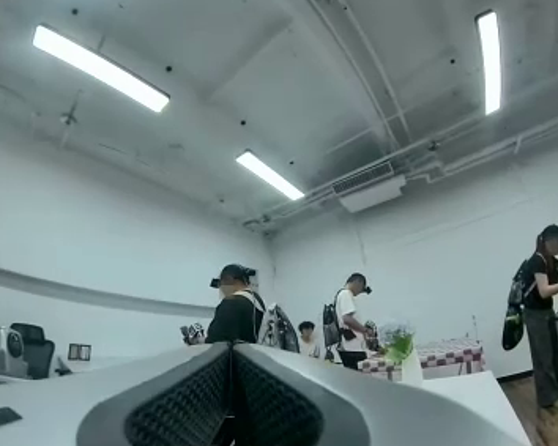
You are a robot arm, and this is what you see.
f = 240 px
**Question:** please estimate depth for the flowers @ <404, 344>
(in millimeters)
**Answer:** 725 mm

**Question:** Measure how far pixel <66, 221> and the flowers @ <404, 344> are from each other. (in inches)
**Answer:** 122.2 in

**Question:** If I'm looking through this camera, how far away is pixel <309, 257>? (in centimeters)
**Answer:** 456.4 cm

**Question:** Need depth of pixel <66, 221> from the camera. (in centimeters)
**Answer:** 202.4 cm

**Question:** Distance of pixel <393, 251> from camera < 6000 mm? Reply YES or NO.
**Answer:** YES

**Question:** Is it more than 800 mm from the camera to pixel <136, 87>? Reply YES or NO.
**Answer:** YES

